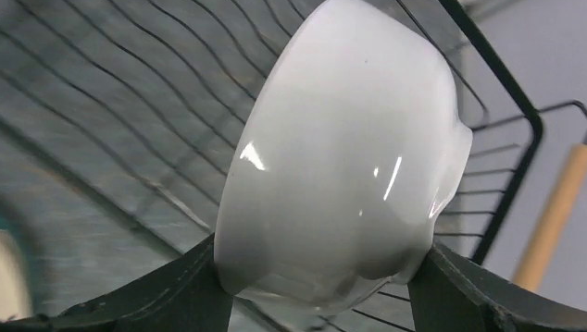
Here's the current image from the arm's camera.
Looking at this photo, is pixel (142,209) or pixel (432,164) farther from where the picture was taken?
pixel (142,209)

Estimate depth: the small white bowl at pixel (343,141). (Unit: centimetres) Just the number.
10.3

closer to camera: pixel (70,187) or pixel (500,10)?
pixel (70,187)

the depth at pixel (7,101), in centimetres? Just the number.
34.4

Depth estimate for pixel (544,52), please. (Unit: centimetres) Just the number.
50.2

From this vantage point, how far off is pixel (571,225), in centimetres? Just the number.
43.2

